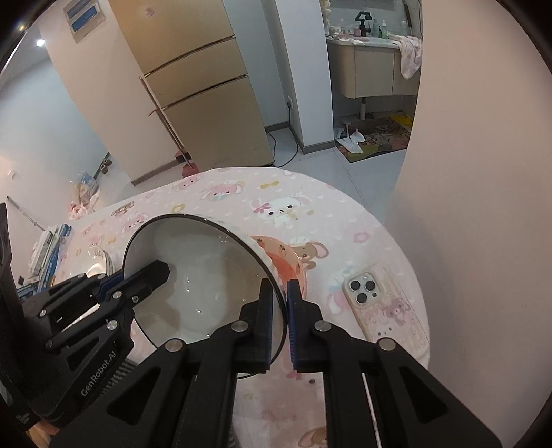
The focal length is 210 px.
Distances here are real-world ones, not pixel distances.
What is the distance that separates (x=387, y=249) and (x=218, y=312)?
249 mm

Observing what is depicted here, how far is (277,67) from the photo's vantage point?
4.171 feet

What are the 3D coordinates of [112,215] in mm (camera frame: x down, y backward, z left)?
(-40, -480, 470)

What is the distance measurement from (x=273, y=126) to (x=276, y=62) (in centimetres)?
61.5

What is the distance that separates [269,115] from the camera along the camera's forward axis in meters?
1.669

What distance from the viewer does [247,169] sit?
1.442 feet

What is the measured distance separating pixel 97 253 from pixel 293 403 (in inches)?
19.01

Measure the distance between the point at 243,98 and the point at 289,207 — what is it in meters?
0.991

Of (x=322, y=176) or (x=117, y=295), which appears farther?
(x=322, y=176)

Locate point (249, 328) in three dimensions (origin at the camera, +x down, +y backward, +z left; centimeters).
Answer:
(3.9, -7.6, 1.0)

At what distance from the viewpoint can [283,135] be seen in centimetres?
171.6

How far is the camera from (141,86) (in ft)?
3.597

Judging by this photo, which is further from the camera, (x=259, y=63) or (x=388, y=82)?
(x=259, y=63)

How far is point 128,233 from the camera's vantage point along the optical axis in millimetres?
420

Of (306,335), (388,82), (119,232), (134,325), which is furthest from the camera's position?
(388,82)

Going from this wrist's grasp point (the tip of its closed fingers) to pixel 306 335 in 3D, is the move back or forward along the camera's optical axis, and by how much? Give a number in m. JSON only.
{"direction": "back", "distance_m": 0.053}

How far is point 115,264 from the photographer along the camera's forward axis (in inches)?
14.83

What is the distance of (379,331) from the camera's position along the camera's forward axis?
21.6 cm

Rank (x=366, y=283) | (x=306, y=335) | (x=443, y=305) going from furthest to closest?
(x=443, y=305) → (x=366, y=283) → (x=306, y=335)

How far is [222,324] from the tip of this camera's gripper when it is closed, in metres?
0.059

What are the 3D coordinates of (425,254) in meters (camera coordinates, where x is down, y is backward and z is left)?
(0.053, -0.368, -0.323)

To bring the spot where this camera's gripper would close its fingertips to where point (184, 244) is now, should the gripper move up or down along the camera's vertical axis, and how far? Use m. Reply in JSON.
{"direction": "up", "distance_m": 0.026}

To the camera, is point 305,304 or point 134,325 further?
point 134,325

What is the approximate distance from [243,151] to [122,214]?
1.021 metres

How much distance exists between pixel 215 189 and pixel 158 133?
1.552m

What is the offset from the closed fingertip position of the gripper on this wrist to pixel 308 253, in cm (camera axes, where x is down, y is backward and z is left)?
(-0.2, -17.8, -4.8)

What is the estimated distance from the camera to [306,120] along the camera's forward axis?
1.296 m
